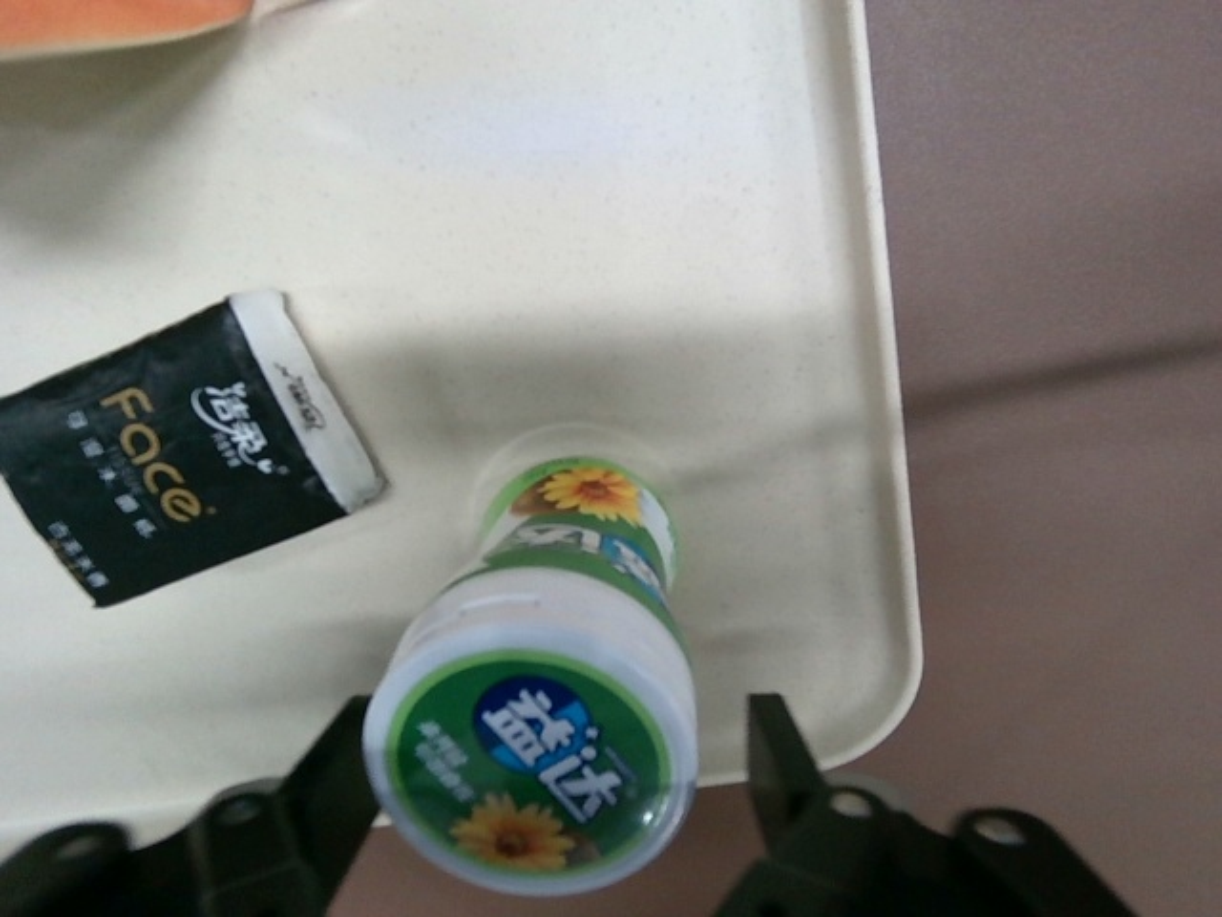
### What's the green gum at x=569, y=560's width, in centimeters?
About 4.9 cm.

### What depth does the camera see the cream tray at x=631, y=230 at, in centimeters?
16.7 cm or so.

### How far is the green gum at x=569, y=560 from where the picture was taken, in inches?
The camera is 5.0 in from the green gum at x=569, y=560.

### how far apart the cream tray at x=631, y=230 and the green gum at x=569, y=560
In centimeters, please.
roughly 8.0 cm

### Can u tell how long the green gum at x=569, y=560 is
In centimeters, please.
9.1 cm.

